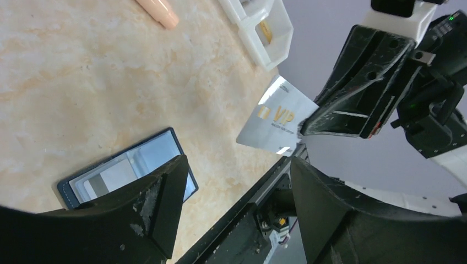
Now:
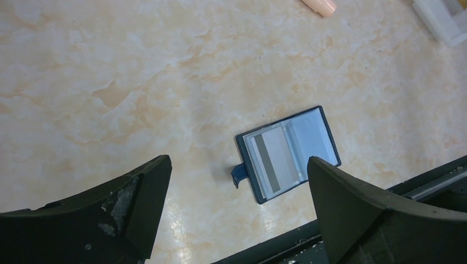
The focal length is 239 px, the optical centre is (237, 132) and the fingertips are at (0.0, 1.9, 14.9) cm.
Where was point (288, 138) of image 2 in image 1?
[138, 171]
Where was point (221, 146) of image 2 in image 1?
[29, 203]
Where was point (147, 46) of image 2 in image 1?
out of view
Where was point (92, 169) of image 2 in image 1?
out of view
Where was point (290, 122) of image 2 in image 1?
[138, 152]
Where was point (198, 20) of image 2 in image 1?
out of view
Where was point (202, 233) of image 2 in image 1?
out of view
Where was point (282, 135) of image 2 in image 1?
[129, 169]
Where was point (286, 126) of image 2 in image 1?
[133, 157]
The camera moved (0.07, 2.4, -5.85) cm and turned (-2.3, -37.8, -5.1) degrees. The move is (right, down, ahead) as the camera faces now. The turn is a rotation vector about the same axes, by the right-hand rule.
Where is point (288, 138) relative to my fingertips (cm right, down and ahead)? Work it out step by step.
Same point in image 1: (138, 171)
Lens distortion: small
Corrected for the turn = (138, 171) rotated by (2.3, 37.8, 5.1) degrees = (300, 158)
Disparity in y = 158 - 138 = 20 px
Pixels from centre = 158 - 132 = 26 px
Depth = (focal length · move down - pixels from centre · move ahead) / disparity = (239 · 2.4 - 26 · (-5.85)) / 20 = (573.6 - (-152.1)) / 20 = 725.7 / 20 = 36.3 cm
Right of the camera = (x - centre x) · depth / focal length = (288 - 237) · 36.3 / 239 = 7.7 cm
Down from the camera = (y - centre y) · depth / focal length = (138 - 132) · 36.3 / 239 = 0.9 cm
From the fingertips = (right, down, depth) - fingertips = (7.7, 0.9, 36.3) - (0.0, 1.9, 14.9) = (7.7, -1.0, 21.4) cm
Would closing now pinch that exact spot? no
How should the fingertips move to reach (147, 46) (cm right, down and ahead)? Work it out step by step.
Same point in image 1: out of view, so can't triangulate
Estimated depth ≈ 30.8 cm
Right of the camera = (x - centre x) · depth / focal length = (147 - 237) · 30.8 / 239 = -11.6 cm
Down from the camera = (y - centre y) · depth / focal length = (46 - 132) · 30.8 / 239 = -11.1 cm
From the fingertips = (right, down, depth) - fingertips = (-11.6, -11.1, 30.8) - (0.0, 1.9, 14.9) = (-11.6, -13.0, 15.9) cm
Would closing now pinch that exact spot? no
